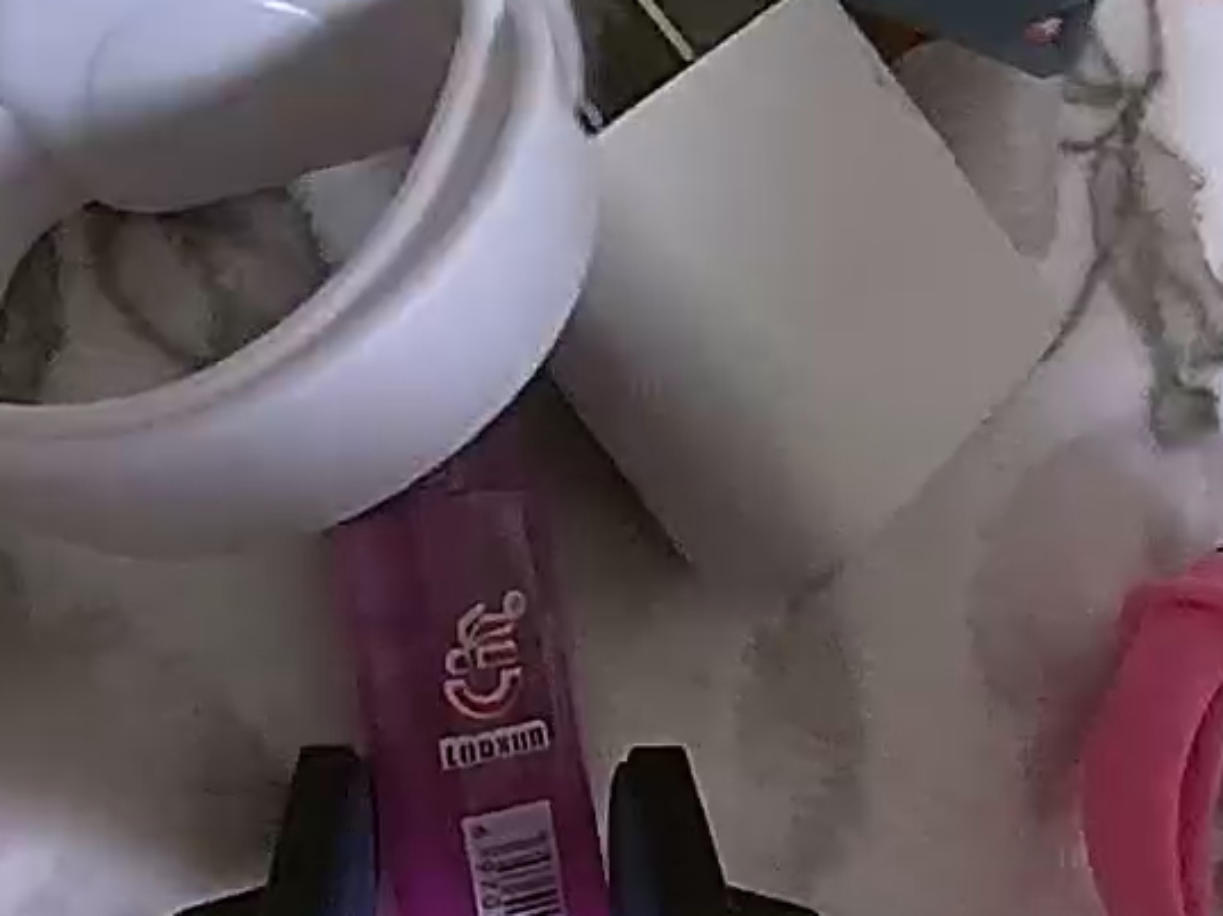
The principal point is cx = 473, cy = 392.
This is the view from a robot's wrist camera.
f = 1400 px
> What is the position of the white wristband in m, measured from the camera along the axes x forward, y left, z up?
(0.128, 0.022, 0.016)
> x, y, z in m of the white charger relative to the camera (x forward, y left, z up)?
(0.113, -0.027, 0.013)
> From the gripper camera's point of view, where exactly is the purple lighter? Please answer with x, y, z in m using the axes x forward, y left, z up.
(0.118, 0.000, -0.032)
